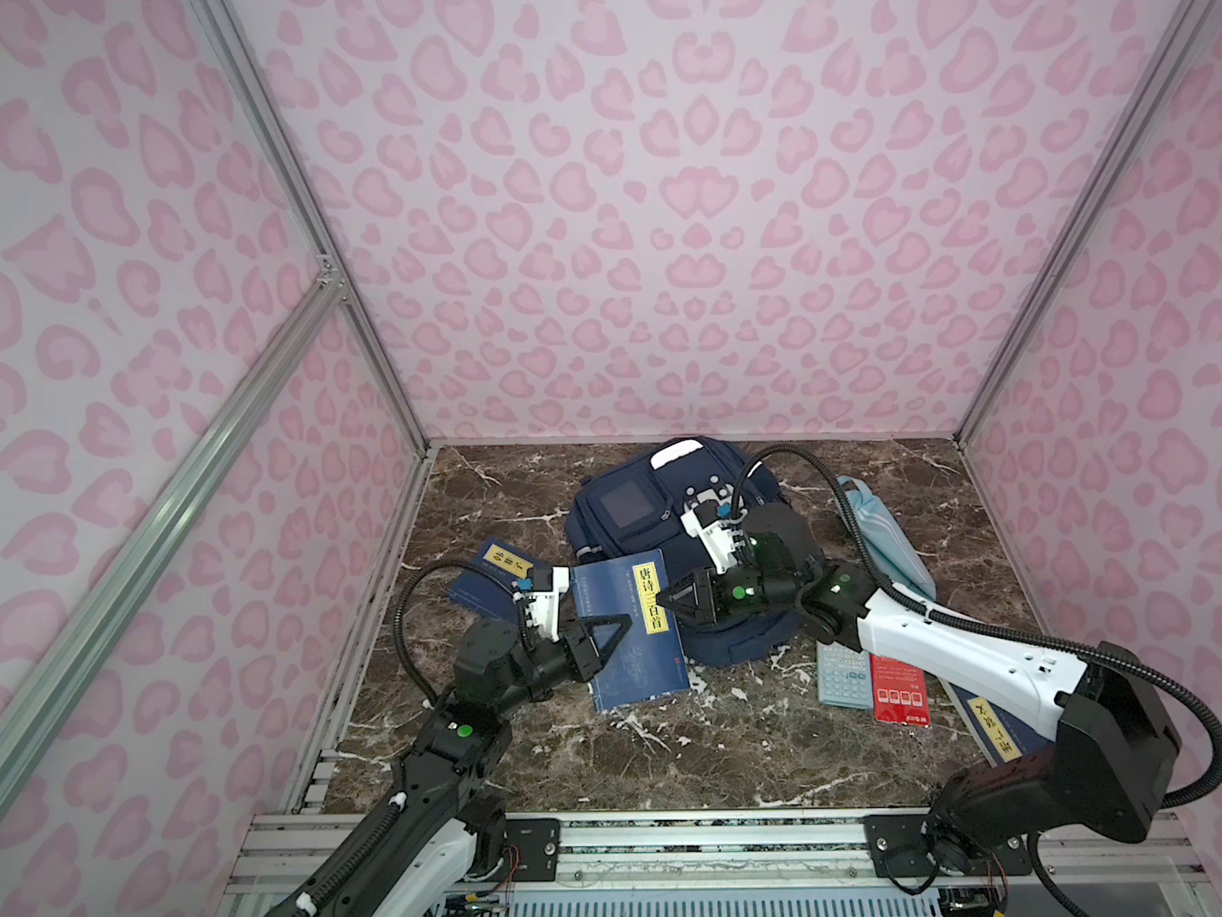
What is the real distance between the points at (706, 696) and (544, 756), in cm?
25.4
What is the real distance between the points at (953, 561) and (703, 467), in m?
0.485
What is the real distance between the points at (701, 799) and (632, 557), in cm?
35.3
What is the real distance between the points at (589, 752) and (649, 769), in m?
0.092
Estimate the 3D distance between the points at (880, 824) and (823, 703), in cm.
16.8
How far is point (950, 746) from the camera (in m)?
0.833
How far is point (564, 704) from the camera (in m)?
0.876
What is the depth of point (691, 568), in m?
0.710
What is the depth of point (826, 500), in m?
1.127
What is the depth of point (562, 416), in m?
1.224
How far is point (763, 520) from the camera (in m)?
0.629
